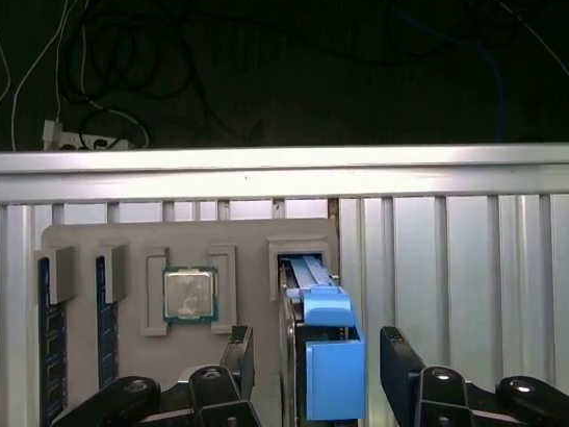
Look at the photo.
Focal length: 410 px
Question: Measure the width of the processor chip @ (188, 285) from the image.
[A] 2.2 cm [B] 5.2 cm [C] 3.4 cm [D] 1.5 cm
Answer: C

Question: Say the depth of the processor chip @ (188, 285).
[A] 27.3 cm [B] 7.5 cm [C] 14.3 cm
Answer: A

